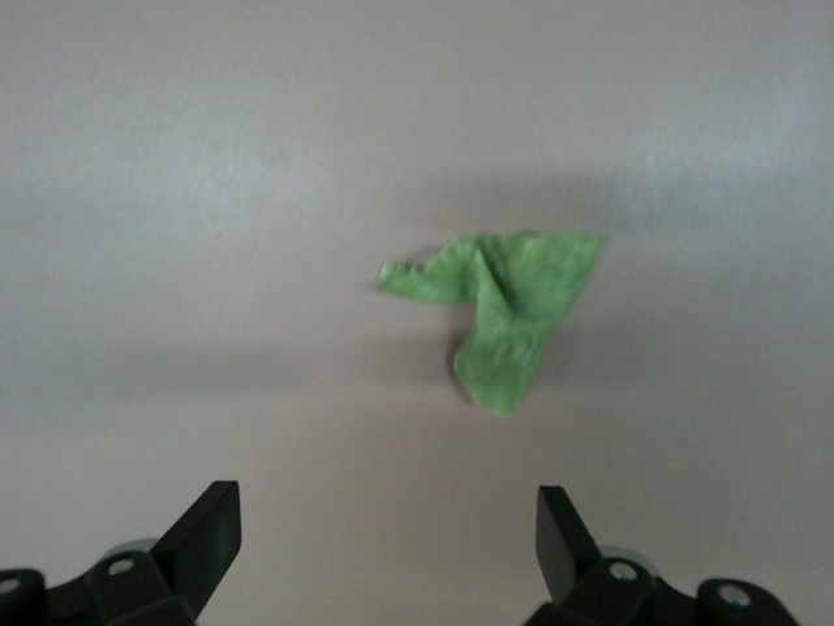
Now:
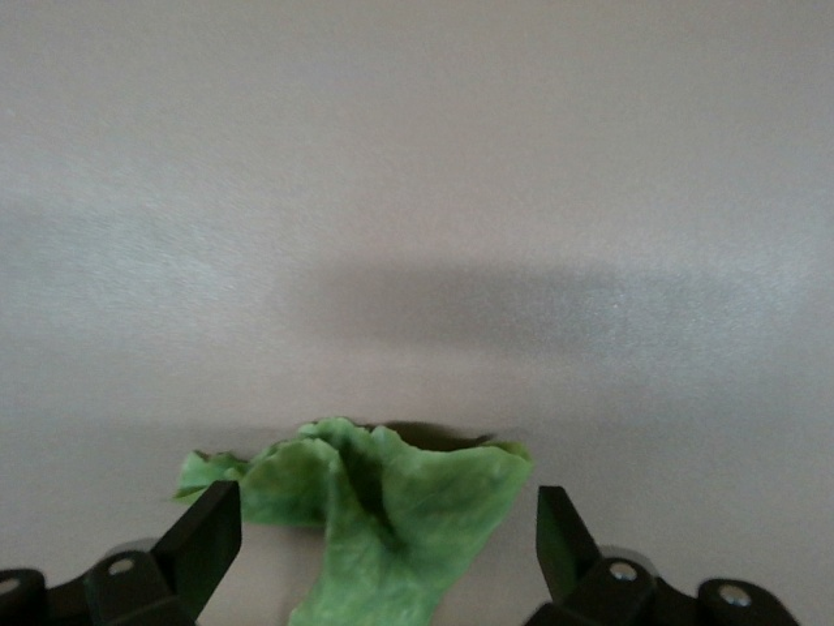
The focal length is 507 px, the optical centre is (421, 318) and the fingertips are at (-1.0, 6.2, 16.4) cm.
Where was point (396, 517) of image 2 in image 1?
[518, 284]
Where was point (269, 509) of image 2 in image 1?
[436, 292]
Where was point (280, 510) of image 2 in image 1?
[444, 291]
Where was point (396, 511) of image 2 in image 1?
[518, 280]
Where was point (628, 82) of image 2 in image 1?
out of view
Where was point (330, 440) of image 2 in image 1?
[473, 244]
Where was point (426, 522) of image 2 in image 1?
[536, 286]
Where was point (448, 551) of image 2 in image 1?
[551, 304]
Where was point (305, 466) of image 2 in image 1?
[458, 261]
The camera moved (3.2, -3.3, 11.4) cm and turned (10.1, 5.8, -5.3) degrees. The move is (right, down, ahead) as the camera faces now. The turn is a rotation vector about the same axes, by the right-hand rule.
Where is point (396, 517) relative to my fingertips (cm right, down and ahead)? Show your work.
Same point in image 1: (518, 284)
Lens distortion: small
Without the rotation = (518, 284) rotated by (-10.1, -5.8, 5.3) degrees = (464, 380)
Shift in y = 380 - 517 = -137 px
Pixels from centre = 380 - 318 = 62 px
Depth = (focal length × move down - pixels from centre × move ahead) / shift = (507 × (-3.3) - 62 × 11.4) / (-137) = (-1673.1 - 706.8) / (-137) = -2379.9 / (-137) = 17.4 cm
Right of the camera = (x - centre x) × depth / focal length = (396 - 421) × 17.4 / 507 = -0.9 cm
Down from the camera = (y - centre y) × depth / focal length = (517 - 318) × 17.4 / 507 = 6.8 cm
From the fingertips = (right, down, depth) - fingertips = (-0.9, 6.8, 17.4) - (-1.0, 6.2, 16.4) = (0.1, 0.6, 1.0) cm
Between the fingers? maybe
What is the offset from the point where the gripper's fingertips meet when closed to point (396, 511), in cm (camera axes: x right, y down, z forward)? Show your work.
Same point in image 1: (518, 280)
Lens distortion: small
Without the rotation = (518, 280) rotated by (-10.1, -5.8, 5.3) degrees = (465, 376)
Shift in y = 376 - 511 = -135 px
Pixels from centre = 376 - 318 = 58 px
Depth = (focal length × move down - pixels from centre × move ahead) / shift = (507 × (-3.3) - 58 × 11.4) / (-135) = (-1673.1 - 661.2) / (-135) = -2334.3 / (-135) = 17.3 cm
Right of the camera = (x - centre x) × depth / focal length = (396 - 421) × 17.3 / 507 = -0.9 cm
Down from the camera = (y - centre y) × depth / focal length = (511 - 318) × 17.3 / 507 = 6.6 cm
From the fingertips = (right, down, depth) - fingertips = (-0.9, 6.6, 17.3) - (-1.0, 6.2, 16.4) = (0.1, 0.4, 0.9) cm
Between the fingers? maybe
